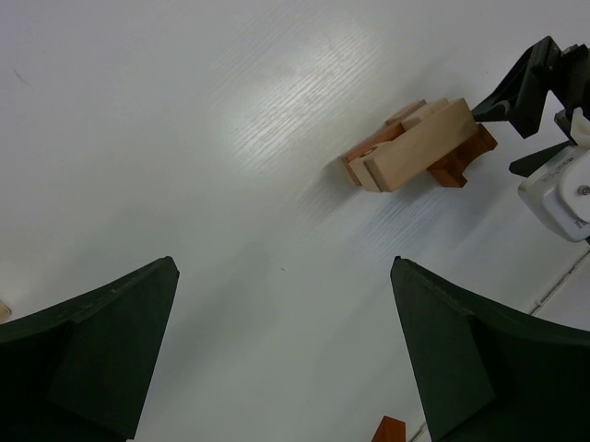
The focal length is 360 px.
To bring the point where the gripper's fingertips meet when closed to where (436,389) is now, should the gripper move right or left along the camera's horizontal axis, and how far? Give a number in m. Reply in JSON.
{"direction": "right", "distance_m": 0.047}

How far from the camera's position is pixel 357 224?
361 mm

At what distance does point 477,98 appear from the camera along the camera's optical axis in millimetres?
376

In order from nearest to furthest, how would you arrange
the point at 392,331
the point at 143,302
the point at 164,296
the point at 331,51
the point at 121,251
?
1. the point at 143,302
2. the point at 164,296
3. the point at 121,251
4. the point at 331,51
5. the point at 392,331

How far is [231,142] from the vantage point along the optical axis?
32.5 cm

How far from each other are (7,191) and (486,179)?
451mm

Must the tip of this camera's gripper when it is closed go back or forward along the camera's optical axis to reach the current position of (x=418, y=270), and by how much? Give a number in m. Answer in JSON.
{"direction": "back", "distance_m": 0.025}

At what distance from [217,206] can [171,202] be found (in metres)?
0.040

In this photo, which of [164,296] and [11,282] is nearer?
[164,296]

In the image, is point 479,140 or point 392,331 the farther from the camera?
point 392,331

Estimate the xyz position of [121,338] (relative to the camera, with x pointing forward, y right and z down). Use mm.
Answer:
(104, -51, 34)

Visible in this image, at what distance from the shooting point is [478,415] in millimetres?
80

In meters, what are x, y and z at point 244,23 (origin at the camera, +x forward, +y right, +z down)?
(0.316, -0.047, -0.174)

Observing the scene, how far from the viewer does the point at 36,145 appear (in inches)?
11.43

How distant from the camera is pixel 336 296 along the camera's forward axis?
365 millimetres

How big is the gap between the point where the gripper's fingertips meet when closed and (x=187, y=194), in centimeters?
19.9

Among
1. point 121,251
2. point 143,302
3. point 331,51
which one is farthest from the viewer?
point 331,51

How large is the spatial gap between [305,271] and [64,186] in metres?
0.223

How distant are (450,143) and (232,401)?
30.7 centimetres

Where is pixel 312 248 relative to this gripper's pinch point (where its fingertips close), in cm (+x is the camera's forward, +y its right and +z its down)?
(20.4, 2.1, 0.8)

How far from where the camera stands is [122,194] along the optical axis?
309 millimetres

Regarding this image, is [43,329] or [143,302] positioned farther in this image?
[143,302]

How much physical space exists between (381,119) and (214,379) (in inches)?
11.84

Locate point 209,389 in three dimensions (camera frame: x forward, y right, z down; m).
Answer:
(0.345, -0.085, 0.162)

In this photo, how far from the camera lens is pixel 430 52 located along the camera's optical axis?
14.12 inches

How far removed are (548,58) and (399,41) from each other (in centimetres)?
13.6

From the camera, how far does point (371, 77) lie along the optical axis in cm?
34.8
